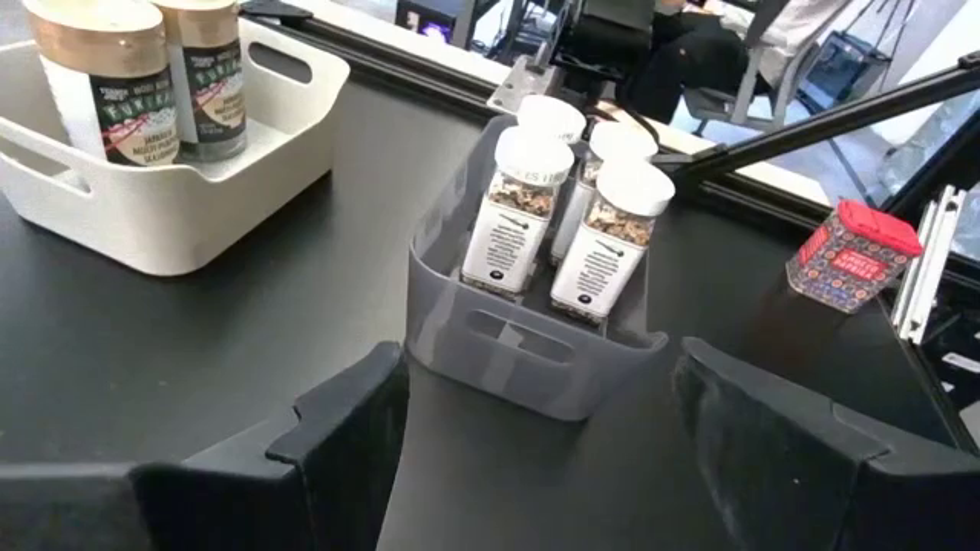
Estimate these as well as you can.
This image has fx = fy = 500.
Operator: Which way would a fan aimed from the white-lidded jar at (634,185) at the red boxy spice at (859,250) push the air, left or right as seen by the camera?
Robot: right
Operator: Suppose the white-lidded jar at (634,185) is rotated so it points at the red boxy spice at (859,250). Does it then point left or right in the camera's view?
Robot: right
